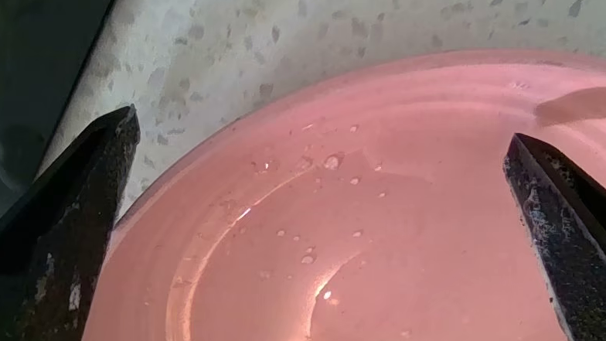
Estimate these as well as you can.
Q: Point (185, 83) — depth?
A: Around 5.1 inches
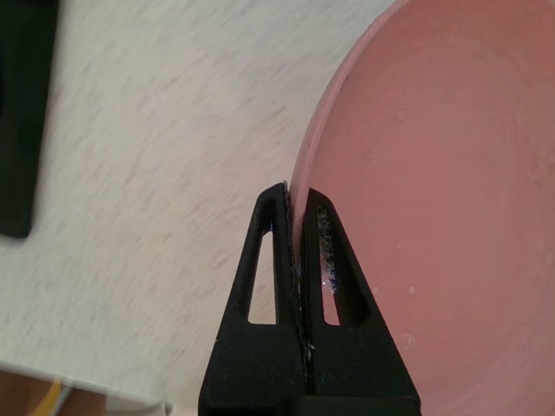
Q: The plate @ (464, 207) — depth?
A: Around 7.8 inches
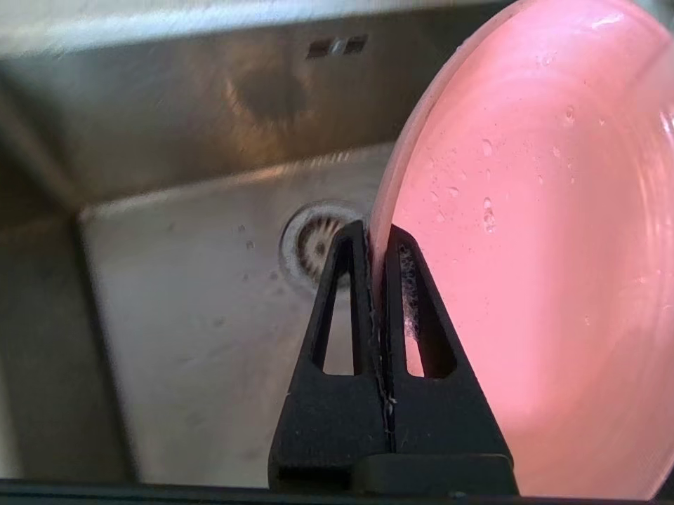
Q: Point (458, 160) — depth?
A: Around 6.7 inches
